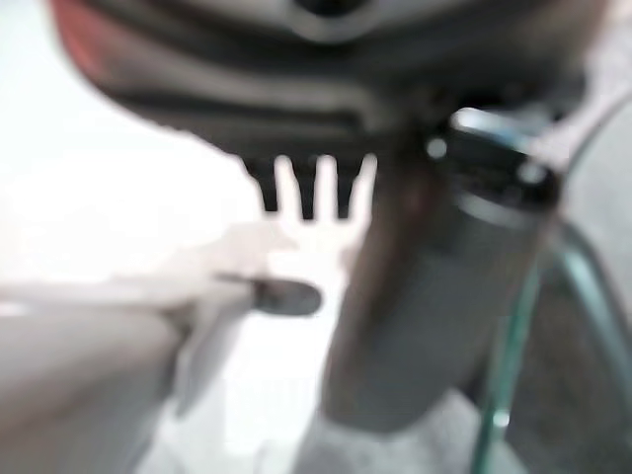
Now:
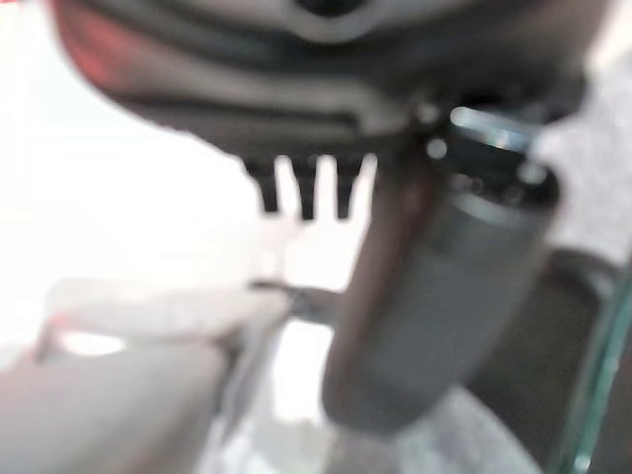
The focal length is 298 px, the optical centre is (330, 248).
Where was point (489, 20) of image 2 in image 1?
on the gripper
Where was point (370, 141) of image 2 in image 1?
on the gripper
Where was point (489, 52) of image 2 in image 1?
on the gripper
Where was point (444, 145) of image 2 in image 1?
on the gripper
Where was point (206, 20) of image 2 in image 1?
on the gripper
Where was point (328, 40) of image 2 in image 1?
on the gripper
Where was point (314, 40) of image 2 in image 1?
on the gripper
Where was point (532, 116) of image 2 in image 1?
on the gripper
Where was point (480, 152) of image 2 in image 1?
on the gripper
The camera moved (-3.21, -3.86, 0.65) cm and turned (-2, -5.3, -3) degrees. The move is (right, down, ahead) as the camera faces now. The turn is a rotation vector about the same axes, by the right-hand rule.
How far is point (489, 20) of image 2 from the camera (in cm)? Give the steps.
In image 1: it moves with the camera, so can't triangulate
Depth ≈ 3.6 cm
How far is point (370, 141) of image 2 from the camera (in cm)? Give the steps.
In image 1: it moves with the camera, so can't triangulate
Depth ≈ 5.9 cm
